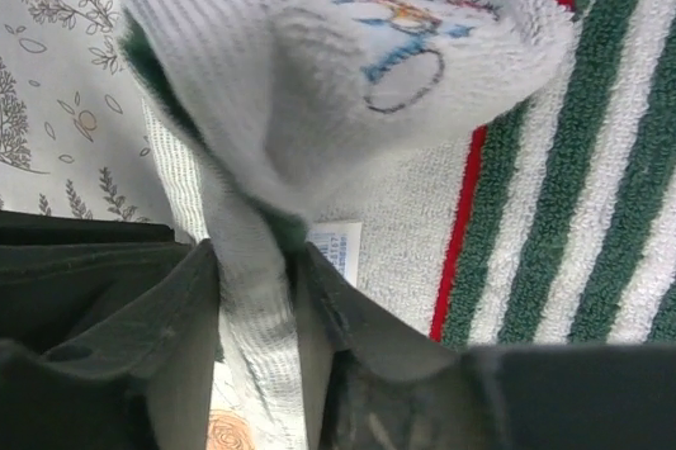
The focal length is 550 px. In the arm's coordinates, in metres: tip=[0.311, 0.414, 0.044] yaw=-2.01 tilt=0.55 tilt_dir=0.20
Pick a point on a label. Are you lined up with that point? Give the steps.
Label: at (335, 236)
Spot straight below the gripper: (256, 250)
Gap right in the picture ≈ 0.019 m
Gap up in the picture ≈ 0.000 m
Picture right, in the arm's axes = (cos(yaw), sin(yaw)) = (cos(-2.01), sin(-2.01)) = (-0.425, -0.905)
Picture up, in the arm's axes = (-sin(yaw), cos(yaw)) = (0.905, -0.425)
Move = gap right · picture right + gap up · picture up = 0.019 · (-0.425, -0.905) + 0.000 · (0.905, -0.425) = (-0.008, -0.017) m
Target = tip + move = (0.311, 0.414) + (-0.008, -0.017) = (0.303, 0.397) m
Length of the move = √((-0.008)² + (-0.017)²) = 0.019 m
Lined up (within 0.02 m)? 0.019 < 0.02, so yes
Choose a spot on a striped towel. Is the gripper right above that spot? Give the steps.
Striped towel: at (581, 225)
Spot straight below the gripper: (256, 250)
Gap right in the picture ≈ 0.079 m
Gap up in the picture ≈ 0.012 m
Picture right, in the arm's axes = (cos(yaw), sin(yaw)) = (cos(-2.01), sin(-2.01)) = (-0.425, -0.905)
Picture up, in the arm's axes = (-sin(yaw), cos(yaw)) = (0.905, -0.425)
Move = gap right · picture right + gap up · picture up = 0.079 · (-0.425, -0.905) + 0.012 · (0.905, -0.425) = (-0.023, -0.077) m
Target = tip + move = (0.311, 0.414) + (-0.023, -0.077) = (0.288, 0.337) m
Length of the move = √((-0.023)² + (-0.077)²) = 0.080 m
Lined up (within 0.02 m)? 0.080 ≥ 0.02, so no
